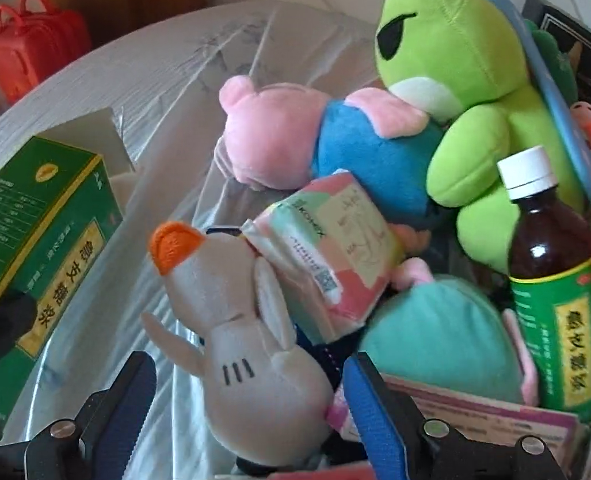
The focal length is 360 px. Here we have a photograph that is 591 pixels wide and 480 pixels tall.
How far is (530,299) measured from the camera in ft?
0.437

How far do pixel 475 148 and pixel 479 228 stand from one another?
0.139 feet

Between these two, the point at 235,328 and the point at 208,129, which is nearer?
the point at 235,328

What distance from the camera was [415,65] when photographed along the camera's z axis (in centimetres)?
18.0

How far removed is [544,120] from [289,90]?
0.558ft

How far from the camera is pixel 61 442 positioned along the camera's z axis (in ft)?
0.185

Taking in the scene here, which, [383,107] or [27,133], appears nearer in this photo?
[383,107]

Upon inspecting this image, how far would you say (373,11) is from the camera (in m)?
0.565

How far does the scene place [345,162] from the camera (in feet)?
0.678

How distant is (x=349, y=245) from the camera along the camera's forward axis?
0.168 metres

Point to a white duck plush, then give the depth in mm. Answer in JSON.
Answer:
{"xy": [250, 349], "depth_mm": 131}

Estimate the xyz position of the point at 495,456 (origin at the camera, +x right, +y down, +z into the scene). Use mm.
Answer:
(51, 50, 65)

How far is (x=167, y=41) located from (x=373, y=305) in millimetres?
509

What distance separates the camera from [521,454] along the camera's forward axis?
61mm

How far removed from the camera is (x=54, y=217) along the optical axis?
0.153 meters

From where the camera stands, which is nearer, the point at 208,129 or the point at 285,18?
the point at 208,129

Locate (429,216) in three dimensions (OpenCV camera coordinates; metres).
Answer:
(0.079, -0.014, 0.201)

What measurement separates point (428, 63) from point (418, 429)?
181 mm
